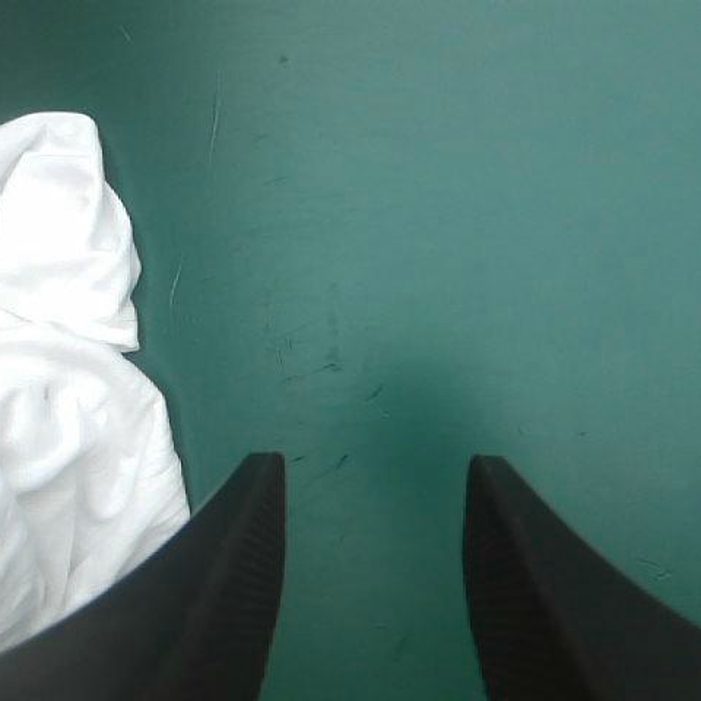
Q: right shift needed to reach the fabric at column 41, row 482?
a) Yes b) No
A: b) No
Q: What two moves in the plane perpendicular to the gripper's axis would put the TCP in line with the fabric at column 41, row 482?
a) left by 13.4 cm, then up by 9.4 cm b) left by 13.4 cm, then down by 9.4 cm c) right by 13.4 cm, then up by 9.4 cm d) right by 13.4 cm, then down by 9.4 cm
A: b) left by 13.4 cm, then down by 9.4 cm
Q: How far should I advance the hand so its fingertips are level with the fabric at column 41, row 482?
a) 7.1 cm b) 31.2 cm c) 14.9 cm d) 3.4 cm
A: c) 14.9 cm
